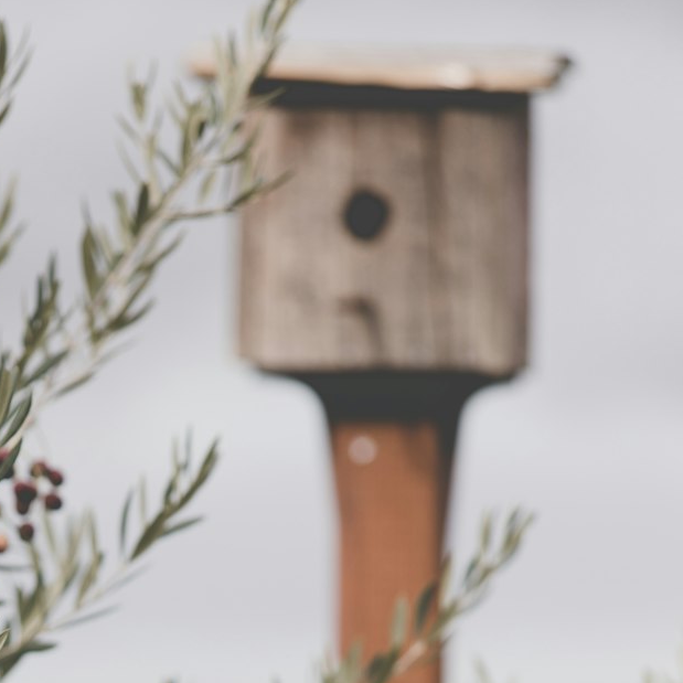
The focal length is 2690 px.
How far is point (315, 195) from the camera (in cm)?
218.5
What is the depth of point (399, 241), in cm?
217.8
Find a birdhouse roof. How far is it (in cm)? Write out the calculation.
Location: (404, 67)
Opposite edges: (189, 61), (563, 71)
Span in the image = √((563 − 189)² + (71 − 61)²) = 374 px
True span ≈ 30.0 cm
Distance = focal length × true span / span in the image = 2690 × 30.0 / 374 = 215.8 cm
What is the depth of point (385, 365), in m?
2.162
